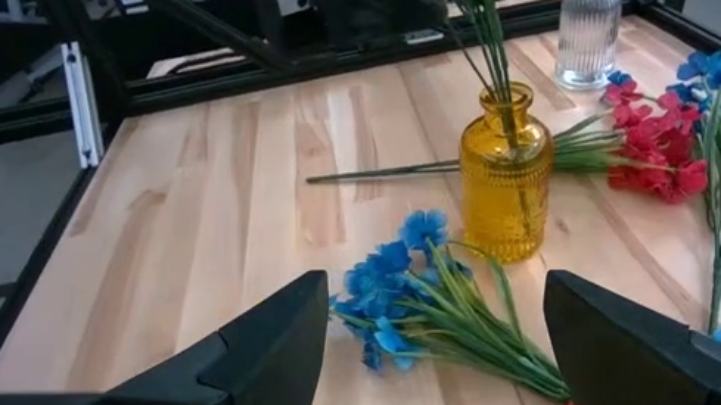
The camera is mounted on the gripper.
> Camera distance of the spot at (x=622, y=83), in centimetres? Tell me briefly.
The estimated depth of the spot at (x=622, y=83) from the camera is 46.8 centimetres.
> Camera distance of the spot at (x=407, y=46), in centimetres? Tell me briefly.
The estimated depth of the spot at (x=407, y=46) from the camera is 64.8 centimetres.
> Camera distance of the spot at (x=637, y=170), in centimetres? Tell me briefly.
The estimated depth of the spot at (x=637, y=170) from the camera is 37.6 centimetres.
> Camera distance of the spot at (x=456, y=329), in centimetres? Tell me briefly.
The estimated depth of the spot at (x=456, y=329) from the camera is 28.9 centimetres.
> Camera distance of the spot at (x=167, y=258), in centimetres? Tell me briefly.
The estimated depth of the spot at (x=167, y=258) from the camera is 43.1 centimetres.
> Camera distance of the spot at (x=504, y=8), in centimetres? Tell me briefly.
The estimated depth of the spot at (x=504, y=8) from the camera is 69.8 centimetres.
